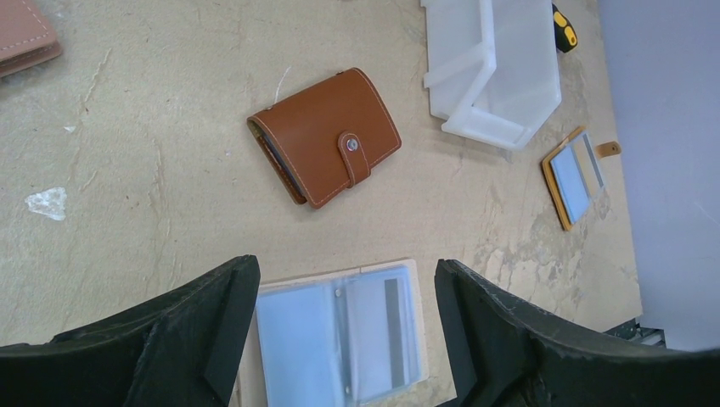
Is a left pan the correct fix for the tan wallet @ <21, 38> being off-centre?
Yes.

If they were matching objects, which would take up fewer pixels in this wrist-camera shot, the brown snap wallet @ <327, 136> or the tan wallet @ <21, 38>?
The brown snap wallet.

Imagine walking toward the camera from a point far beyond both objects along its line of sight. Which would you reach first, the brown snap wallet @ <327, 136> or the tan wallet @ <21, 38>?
The brown snap wallet.

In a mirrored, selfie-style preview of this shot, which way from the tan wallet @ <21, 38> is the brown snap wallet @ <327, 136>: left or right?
Left.

